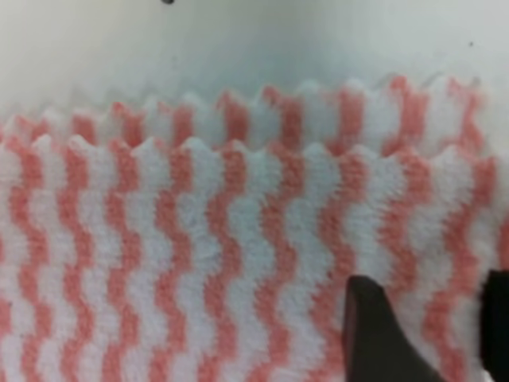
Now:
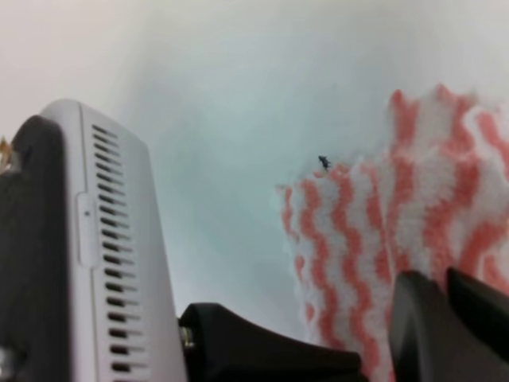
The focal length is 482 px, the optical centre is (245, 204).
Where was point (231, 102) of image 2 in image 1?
out of view
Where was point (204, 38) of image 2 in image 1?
out of view
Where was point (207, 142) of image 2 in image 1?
out of view
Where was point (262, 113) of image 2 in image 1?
out of view
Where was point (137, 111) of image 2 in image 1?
out of view
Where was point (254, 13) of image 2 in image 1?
out of view
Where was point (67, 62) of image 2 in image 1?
out of view
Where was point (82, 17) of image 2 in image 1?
out of view
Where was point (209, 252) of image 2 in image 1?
out of view
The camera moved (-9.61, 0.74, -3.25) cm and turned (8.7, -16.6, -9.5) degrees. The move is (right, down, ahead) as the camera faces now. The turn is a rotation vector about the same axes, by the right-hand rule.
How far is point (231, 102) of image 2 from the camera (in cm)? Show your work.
Match in image 1: out of view, so can't triangulate
Depth ~ 23.5 cm
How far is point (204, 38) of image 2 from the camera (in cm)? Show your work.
Match in image 1: out of view, so can't triangulate
Depth ~ 24.5 cm
